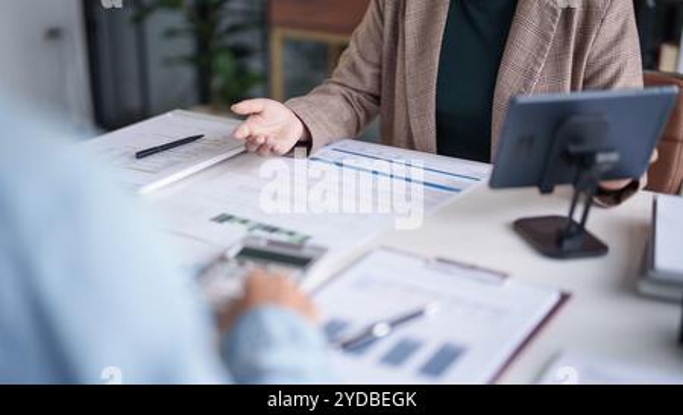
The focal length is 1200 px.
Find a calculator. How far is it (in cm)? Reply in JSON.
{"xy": [255, 256], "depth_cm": 146.9}
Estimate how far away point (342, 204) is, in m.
1.673
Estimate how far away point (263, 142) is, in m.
1.840
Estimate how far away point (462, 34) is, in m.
2.076
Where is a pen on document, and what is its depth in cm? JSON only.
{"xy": [384, 327], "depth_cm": 134.4}
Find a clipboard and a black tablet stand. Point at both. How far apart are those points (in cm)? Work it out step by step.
Clipboard: at (436, 336), depth: about 134.0 cm
Black tablet stand: at (586, 184), depth: about 154.8 cm
Offset across the image: about 27.3 cm
Depth offset = 154.8 - 134.0 = 20.8 cm
Straight-line distance = sqrt(offset across the image^2 + depth offset^2) = sqrt(27.3^2 + 20.8^2) = 34.3 cm
